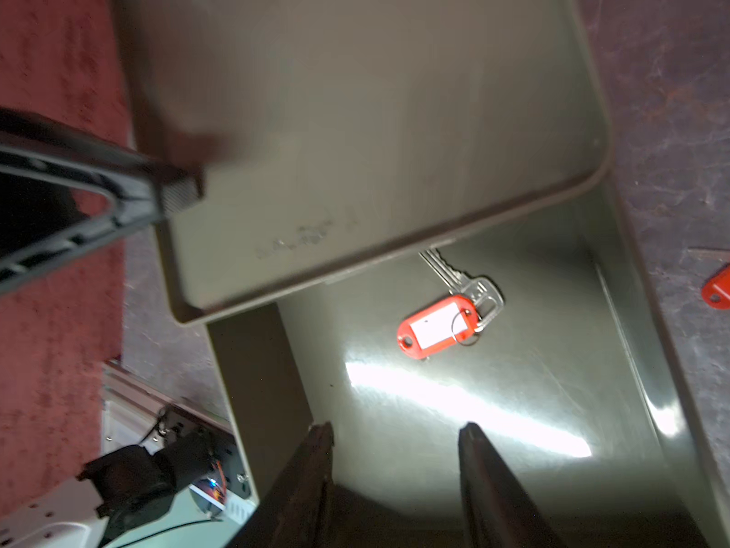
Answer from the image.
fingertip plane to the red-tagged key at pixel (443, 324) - 74 mm
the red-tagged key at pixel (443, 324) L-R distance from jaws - Right: 27 mm
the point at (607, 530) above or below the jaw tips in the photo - Below
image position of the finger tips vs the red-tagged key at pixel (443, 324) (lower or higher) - Lower
